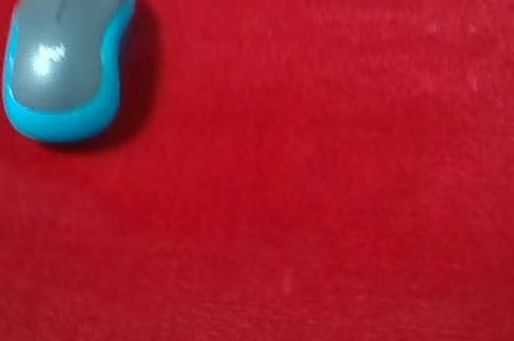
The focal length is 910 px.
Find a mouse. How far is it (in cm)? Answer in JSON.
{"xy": [68, 21], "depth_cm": 42.5}
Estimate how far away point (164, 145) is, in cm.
42.7
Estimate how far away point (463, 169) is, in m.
0.403
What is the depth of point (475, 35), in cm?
43.6
